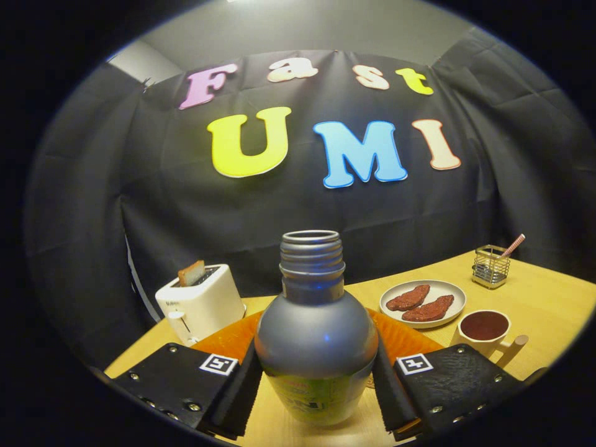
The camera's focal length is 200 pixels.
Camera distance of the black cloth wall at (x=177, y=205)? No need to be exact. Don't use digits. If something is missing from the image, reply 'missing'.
Six hundred thirty-five millimetres
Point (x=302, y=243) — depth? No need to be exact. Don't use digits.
Ninety-one millimetres
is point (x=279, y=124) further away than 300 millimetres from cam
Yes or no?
Yes
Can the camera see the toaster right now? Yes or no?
Yes
